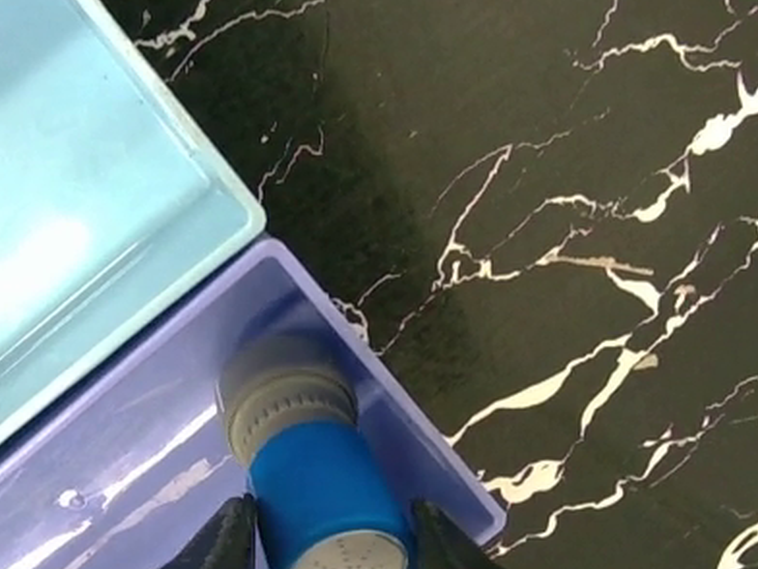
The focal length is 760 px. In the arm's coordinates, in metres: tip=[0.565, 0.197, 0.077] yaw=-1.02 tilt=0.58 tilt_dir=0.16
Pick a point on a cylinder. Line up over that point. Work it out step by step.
Cylinder: at (314, 494)
Where the gripper would land: (327, 484)
Offset right in the picture ≈ -0.006 m
Offset up in the picture ≈ 0.009 m
Picture right, in the arm's axes = (cos(yaw), sin(yaw)) = (cos(-1.02), sin(-1.02)) = (0.523, -0.852)
Picture up, in the arm's axes = (-sin(yaw), cos(yaw)) = (0.852, 0.523)
Move = offset right × picture right + offset up × picture up = -0.006 × (0.523, -0.852) + 0.009 × (0.852, 0.523) = (0.005, 0.010) m
New position = tip + move = (0.565, 0.197) + (0.005, 0.010) = (0.570, 0.207) m
Distance to move = √(0.005² + 0.010²) = 0.011 m
Already lined up (within 0.02 m)? 0.011 < 0.02, so yes
